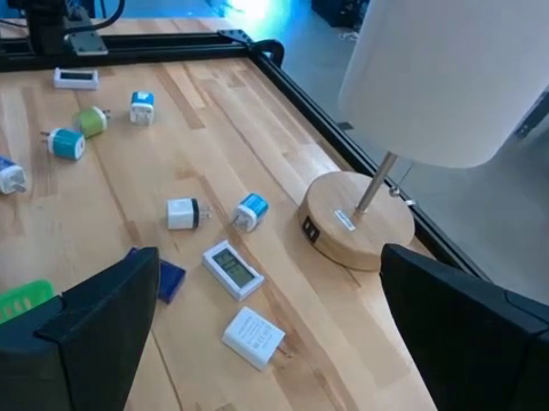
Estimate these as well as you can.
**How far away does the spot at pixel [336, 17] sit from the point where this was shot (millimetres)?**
3410 mm

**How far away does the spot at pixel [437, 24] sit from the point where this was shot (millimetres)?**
258 mm

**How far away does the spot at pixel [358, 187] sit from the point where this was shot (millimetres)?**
501 mm

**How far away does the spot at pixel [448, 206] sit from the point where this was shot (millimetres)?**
2125 mm

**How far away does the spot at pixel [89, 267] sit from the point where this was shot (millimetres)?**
362 mm

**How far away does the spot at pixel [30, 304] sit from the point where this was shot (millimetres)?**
283 mm

